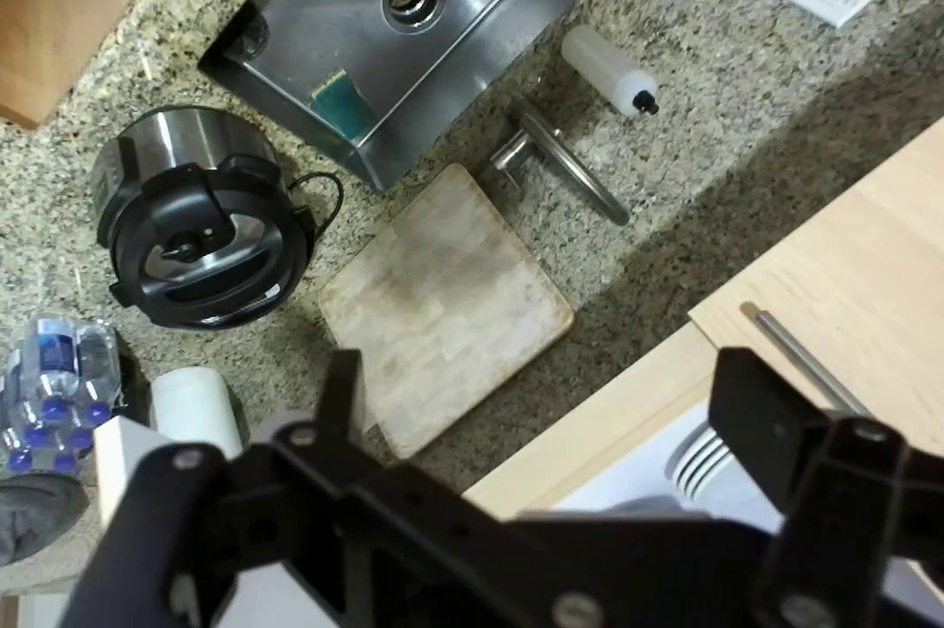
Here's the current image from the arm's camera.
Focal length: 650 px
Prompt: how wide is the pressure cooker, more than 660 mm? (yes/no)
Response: no

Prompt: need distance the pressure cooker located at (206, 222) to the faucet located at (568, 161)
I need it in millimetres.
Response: 427 mm

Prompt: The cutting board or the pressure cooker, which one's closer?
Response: the pressure cooker

